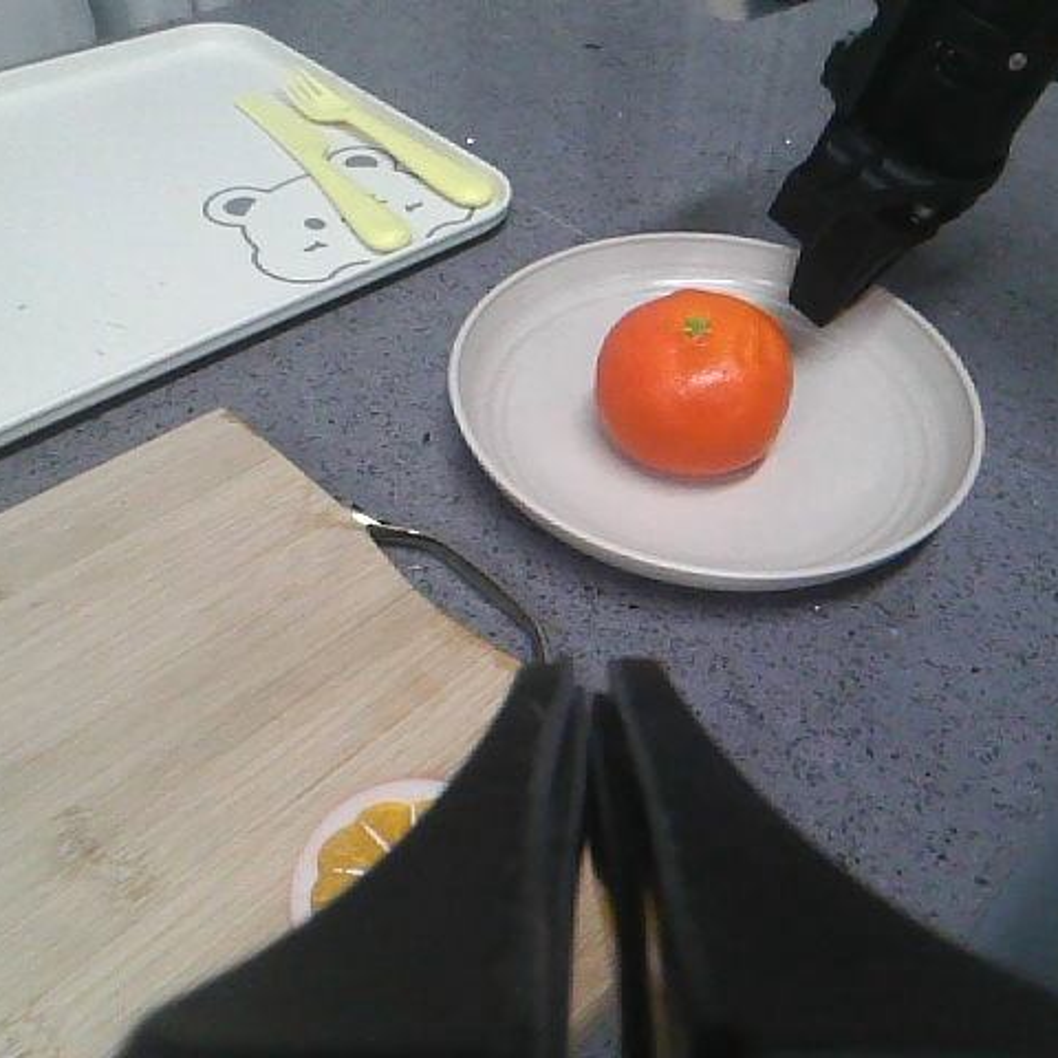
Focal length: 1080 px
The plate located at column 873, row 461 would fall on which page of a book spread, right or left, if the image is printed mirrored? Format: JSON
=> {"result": "left"}
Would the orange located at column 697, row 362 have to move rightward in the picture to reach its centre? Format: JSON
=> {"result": "no"}
